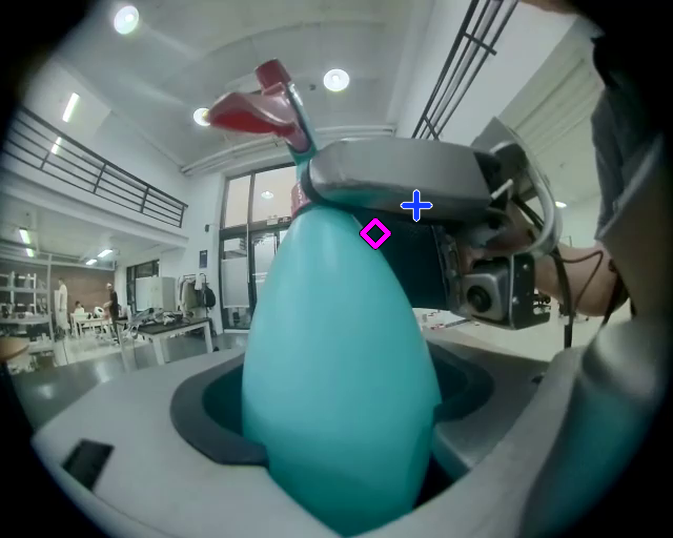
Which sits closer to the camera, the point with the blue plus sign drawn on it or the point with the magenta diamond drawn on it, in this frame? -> point with the blue plus sign drawn on it
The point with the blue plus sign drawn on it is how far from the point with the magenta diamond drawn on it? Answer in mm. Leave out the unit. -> 43
